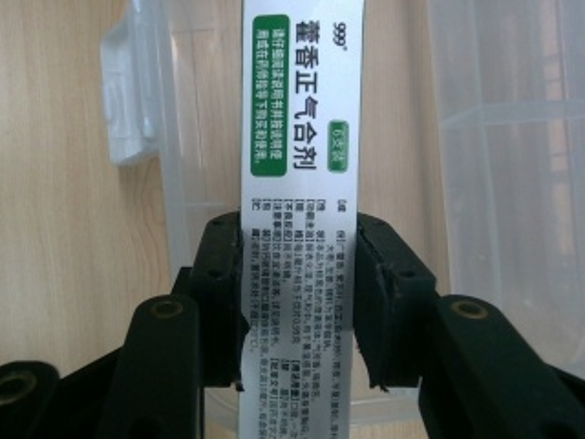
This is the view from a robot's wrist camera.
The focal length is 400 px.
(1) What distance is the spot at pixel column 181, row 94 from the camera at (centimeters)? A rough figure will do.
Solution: Approximately 26 centimeters.
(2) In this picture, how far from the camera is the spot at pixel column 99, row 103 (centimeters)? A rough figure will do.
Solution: Roughly 25 centimeters.
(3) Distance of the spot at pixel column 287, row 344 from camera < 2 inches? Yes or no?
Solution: No
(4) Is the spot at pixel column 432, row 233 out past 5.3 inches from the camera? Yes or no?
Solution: Yes
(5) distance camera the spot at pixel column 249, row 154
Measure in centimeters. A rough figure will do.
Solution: I'd say 9 centimeters.
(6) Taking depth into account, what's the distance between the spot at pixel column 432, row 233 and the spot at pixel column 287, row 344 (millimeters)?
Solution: ~205 millimeters
